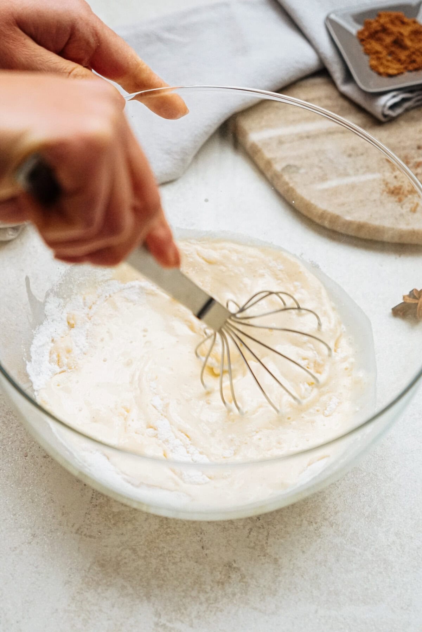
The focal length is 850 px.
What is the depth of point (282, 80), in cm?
66.8
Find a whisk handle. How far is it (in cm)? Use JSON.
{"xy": [180, 288], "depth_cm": 44.1}
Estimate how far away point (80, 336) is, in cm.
54.3
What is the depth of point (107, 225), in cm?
35.6
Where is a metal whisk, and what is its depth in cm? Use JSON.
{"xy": [232, 325], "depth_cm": 50.2}
